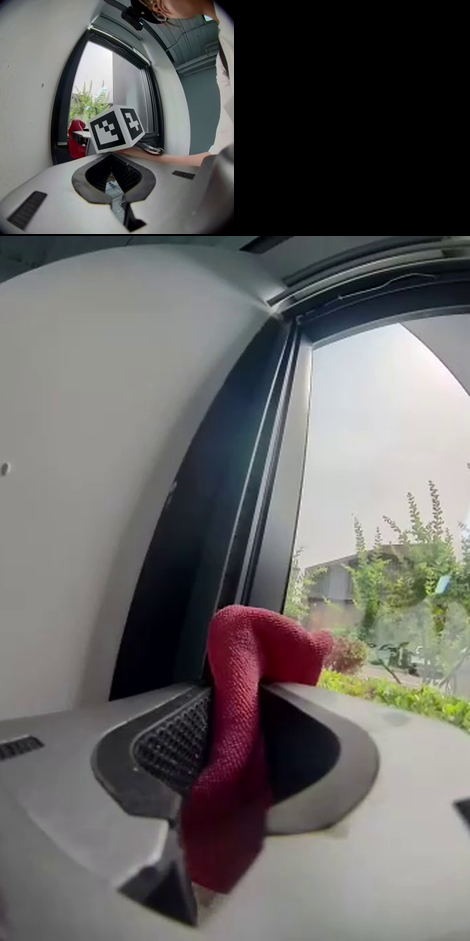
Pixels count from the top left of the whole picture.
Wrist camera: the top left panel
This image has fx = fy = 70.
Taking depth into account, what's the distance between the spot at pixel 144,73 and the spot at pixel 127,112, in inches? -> Roughly 32 inches in a straight line.
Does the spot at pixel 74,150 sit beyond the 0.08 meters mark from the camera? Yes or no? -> Yes
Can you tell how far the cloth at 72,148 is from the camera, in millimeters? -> Looks like 176 millimeters.
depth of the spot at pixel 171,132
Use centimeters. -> The spot at pixel 171,132 sits about 53 centimeters away.
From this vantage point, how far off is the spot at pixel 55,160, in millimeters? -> I'd estimate 154 millimeters.
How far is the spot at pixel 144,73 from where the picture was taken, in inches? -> The spot at pixel 144,73 sits about 28 inches away.
